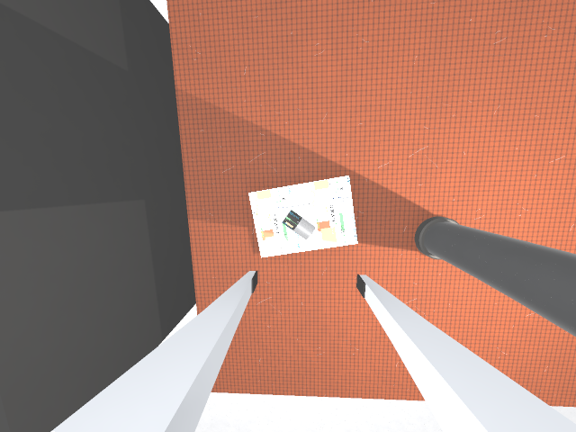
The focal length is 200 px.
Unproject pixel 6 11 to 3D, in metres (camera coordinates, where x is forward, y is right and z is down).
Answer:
(0.351, -0.489, -0.356)

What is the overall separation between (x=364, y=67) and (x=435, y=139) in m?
0.200

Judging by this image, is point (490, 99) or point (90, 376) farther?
point (90, 376)

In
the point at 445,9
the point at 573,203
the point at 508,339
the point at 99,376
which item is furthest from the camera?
the point at 99,376

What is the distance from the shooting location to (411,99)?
1.312 feet

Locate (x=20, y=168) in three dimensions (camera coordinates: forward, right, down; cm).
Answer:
(36.4, -48.4, -8.5)

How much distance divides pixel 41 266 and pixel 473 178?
0.880 m

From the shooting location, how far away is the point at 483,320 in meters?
0.457

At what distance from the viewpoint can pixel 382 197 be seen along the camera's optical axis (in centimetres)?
43.1

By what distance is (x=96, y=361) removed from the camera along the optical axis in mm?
494

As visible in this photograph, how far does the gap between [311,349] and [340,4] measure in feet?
2.427

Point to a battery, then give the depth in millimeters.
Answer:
(299,224), 395 millimeters

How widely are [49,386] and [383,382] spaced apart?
720 mm

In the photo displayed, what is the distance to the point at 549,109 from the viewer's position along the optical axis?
1.273 ft

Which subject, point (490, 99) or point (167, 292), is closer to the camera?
point (490, 99)

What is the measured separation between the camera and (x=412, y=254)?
0.445 meters

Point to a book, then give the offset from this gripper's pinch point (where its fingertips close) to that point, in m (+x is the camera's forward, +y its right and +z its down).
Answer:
(310,205), offset (0.248, 0.032, -0.075)

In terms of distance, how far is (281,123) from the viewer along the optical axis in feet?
1.382

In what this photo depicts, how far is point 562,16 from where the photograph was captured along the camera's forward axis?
14.39 inches
